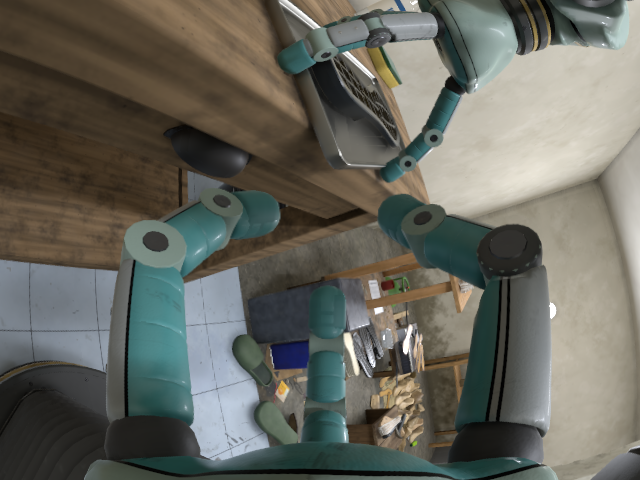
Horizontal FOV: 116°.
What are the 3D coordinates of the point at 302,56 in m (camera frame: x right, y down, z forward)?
(-0.010, -0.109, 0.166)

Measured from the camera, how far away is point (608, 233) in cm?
247.1

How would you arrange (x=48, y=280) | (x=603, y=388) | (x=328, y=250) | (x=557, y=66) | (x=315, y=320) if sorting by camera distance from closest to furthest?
1. (x=315, y=320)
2. (x=48, y=280)
3. (x=557, y=66)
4. (x=328, y=250)
5. (x=603, y=388)

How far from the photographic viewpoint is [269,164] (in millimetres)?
340

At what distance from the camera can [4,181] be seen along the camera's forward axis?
41.1 cm

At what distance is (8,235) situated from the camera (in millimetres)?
408

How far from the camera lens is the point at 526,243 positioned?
0.067 metres

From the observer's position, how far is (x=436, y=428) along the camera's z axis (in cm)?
320.5

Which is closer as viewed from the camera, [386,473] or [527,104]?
[386,473]

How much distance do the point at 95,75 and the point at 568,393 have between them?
4145 millimetres

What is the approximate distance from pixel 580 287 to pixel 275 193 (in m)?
3.683

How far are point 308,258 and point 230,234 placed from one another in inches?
68.93

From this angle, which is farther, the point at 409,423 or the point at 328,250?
the point at 409,423

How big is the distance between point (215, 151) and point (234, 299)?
1.084m

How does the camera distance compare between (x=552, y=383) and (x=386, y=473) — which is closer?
(x=386, y=473)

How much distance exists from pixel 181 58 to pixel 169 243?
0.092 meters

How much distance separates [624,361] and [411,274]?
291.0 cm

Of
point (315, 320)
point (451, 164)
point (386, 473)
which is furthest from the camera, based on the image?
point (451, 164)

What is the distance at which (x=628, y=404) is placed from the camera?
1.998 meters

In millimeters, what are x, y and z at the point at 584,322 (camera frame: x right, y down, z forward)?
(2897, 903, 2519)

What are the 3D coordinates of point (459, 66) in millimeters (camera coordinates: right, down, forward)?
(97, -121, 182)

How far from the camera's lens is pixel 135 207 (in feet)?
2.335

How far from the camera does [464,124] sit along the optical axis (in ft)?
4.436
